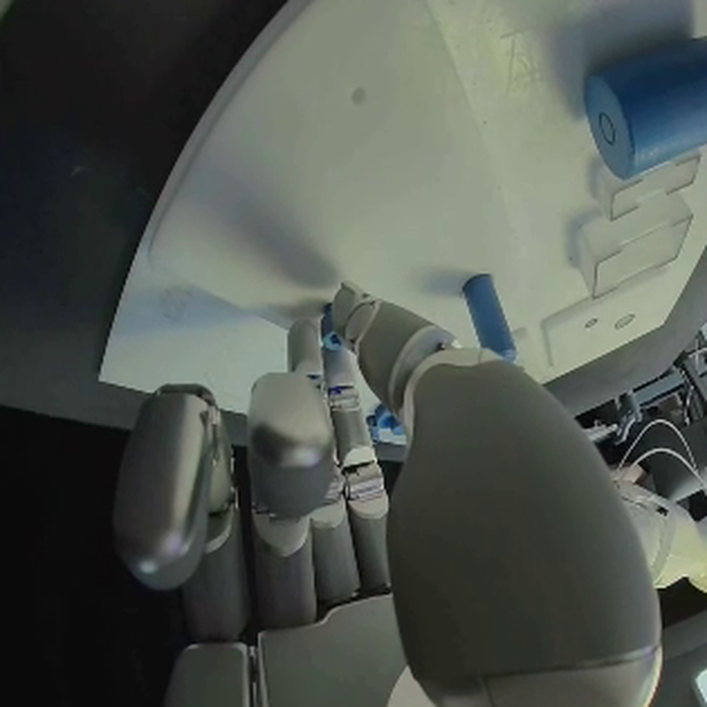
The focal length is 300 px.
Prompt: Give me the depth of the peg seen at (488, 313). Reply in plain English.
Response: Around 131 mm.

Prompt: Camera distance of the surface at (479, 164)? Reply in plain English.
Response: Somewhere near 97 mm.

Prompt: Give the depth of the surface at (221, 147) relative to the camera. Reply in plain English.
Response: The depth is 81 mm.

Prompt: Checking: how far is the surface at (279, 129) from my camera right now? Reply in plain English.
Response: I'd estimate 82 mm.

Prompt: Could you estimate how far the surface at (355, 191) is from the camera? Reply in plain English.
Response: About 102 mm from the camera.

